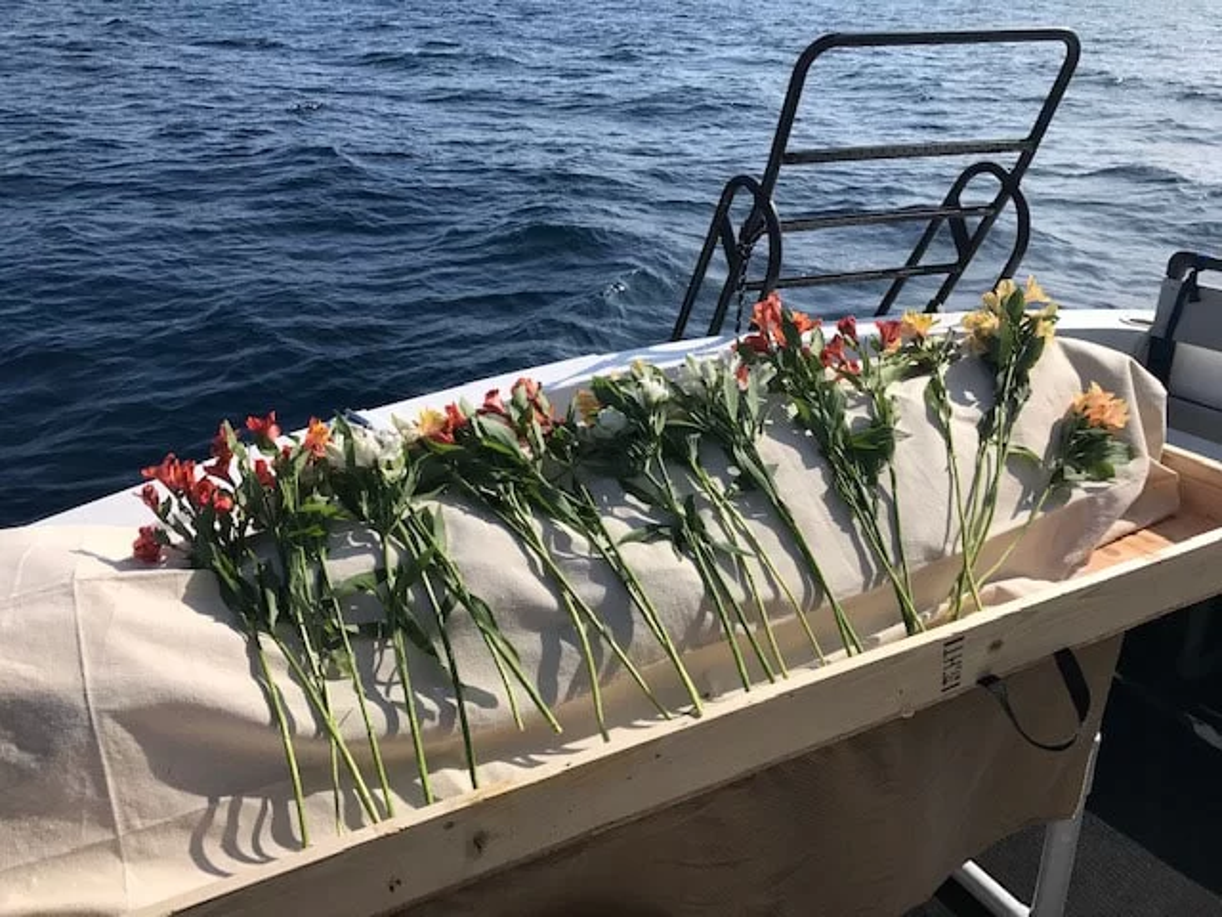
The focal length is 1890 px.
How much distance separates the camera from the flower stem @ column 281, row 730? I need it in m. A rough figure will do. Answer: About 2.0 m.
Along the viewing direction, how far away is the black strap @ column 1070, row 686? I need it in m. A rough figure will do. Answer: About 2.4 m.
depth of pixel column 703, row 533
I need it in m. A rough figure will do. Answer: It's roughly 2.3 m from the lens.
